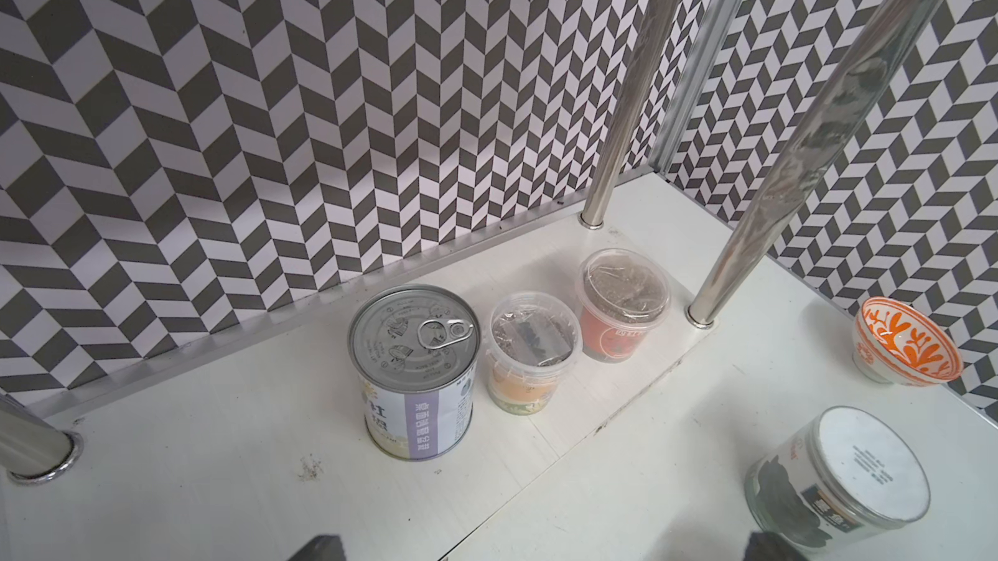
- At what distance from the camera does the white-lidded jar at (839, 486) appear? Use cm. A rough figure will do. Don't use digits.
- thirty centimetres
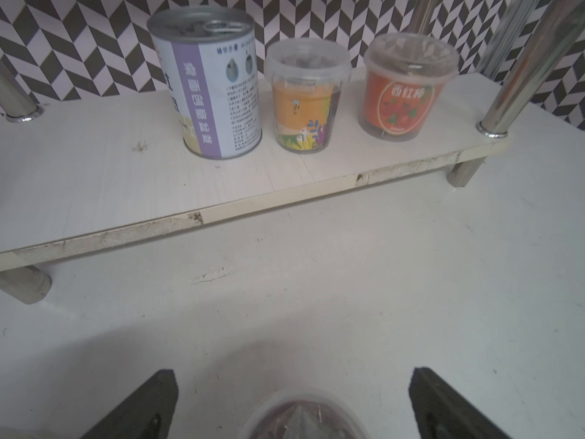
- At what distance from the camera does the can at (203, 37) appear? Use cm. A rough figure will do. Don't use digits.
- sixteen centimetres
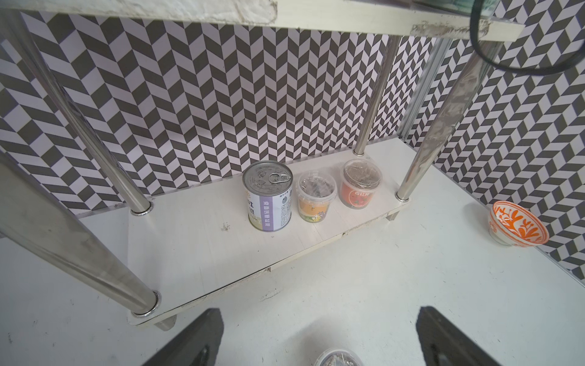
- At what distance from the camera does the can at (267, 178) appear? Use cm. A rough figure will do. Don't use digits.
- thirty-one centimetres
